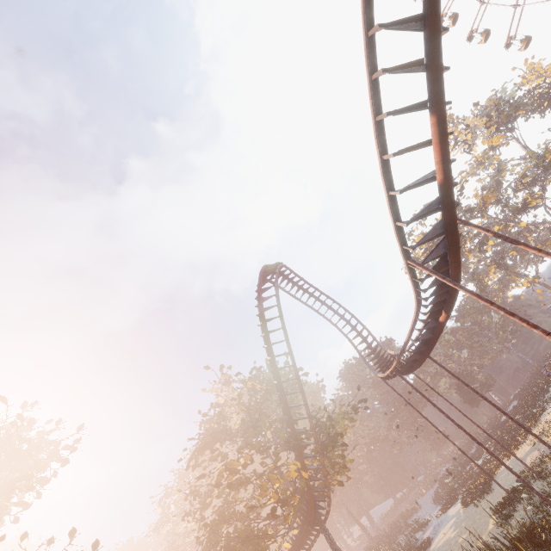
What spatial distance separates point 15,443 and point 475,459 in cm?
5002

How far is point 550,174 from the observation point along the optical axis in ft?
128

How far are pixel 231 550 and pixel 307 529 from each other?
268 inches

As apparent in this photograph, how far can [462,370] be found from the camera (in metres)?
53.2

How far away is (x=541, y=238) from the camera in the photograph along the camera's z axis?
59.8 meters

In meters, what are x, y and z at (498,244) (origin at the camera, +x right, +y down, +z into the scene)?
(48.42, -6.84, 59.94)

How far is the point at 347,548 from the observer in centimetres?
7512

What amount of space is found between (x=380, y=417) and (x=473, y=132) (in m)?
69.4

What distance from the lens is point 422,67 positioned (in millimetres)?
6723

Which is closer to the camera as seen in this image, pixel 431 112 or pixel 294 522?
pixel 431 112

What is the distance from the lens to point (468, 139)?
51.0m

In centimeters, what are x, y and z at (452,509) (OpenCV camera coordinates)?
(1920, 2536, 2989)

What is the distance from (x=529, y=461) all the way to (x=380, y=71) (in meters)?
31.7

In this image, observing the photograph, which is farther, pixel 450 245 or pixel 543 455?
pixel 543 455

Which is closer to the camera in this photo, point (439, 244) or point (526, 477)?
point (439, 244)

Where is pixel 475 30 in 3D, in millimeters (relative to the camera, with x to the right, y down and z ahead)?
(30357, -37146, 41781)

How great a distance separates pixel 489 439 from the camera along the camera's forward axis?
40.8 meters

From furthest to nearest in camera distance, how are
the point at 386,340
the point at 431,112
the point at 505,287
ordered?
1. the point at 386,340
2. the point at 505,287
3. the point at 431,112

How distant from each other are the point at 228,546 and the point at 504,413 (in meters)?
18.9

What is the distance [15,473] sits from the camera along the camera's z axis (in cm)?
1251

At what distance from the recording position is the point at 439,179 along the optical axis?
731cm

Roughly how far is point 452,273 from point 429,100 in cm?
573

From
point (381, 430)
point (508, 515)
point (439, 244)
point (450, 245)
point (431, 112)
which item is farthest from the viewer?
point (381, 430)
